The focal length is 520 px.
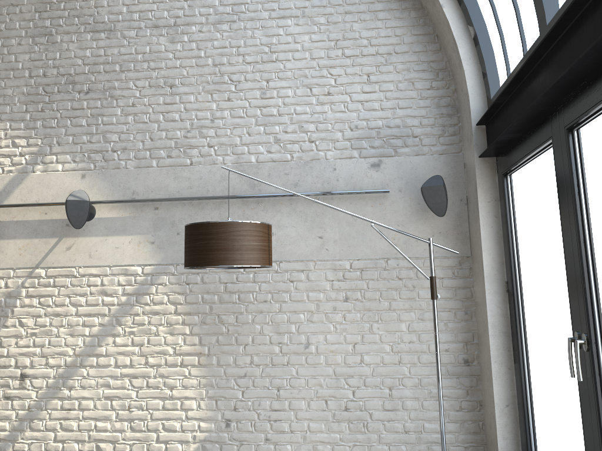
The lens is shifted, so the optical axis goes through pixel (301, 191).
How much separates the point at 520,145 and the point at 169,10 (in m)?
3.08

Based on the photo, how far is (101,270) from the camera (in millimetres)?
4140

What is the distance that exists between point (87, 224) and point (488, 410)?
3.31m

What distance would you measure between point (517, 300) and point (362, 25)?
7.96ft

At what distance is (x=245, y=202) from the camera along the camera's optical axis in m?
4.11

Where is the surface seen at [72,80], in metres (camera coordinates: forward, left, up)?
(4.44, 1.96, 0.95)

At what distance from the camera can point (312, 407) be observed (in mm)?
3804

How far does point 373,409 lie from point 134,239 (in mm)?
2236

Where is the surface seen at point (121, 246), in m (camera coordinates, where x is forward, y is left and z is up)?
(4.15, 1.43, -0.44)

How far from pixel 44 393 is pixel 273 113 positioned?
9.26ft

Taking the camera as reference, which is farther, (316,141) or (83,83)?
(83,83)

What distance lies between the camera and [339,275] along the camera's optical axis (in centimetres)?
394

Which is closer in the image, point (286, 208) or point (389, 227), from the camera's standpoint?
point (389, 227)

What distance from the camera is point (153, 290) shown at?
13.3ft

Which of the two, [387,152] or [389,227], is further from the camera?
[387,152]

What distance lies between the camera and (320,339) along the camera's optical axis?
3.88 m

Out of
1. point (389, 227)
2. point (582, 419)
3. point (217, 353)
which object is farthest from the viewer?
point (217, 353)

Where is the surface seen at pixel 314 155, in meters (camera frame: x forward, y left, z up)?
(4.12, -0.11, 0.29)

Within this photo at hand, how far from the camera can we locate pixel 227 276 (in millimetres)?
4032

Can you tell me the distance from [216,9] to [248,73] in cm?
65

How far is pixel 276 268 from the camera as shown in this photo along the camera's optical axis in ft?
13.1

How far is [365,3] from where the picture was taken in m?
4.29

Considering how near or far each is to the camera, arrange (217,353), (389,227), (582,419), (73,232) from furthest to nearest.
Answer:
(73,232), (217,353), (389,227), (582,419)
